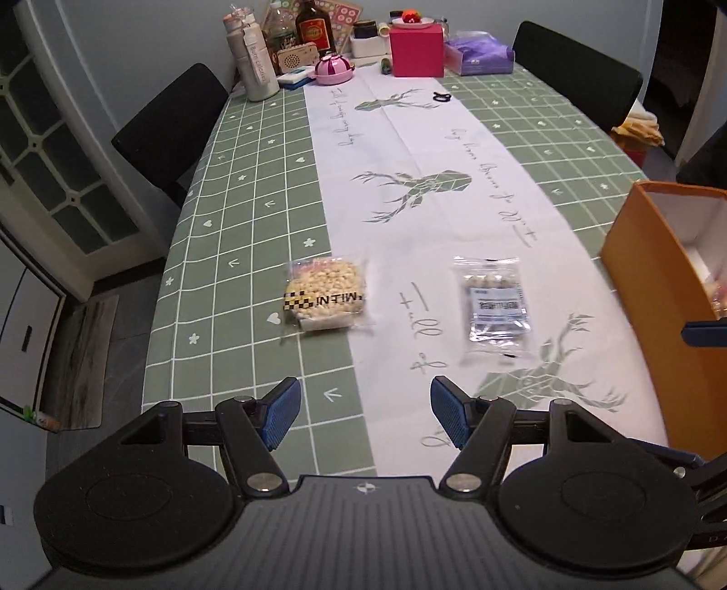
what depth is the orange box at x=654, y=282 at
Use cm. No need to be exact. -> 23 cm, roughly.
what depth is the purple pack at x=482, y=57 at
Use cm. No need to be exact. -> 58 cm, roughly.
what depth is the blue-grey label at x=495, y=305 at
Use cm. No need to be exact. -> 31 cm, roughly.
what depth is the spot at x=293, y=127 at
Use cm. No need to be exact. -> 56 cm, roughly.
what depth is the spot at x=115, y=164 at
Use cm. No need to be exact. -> 92 cm, roughly.
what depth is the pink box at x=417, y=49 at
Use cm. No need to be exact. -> 57 cm, roughly.
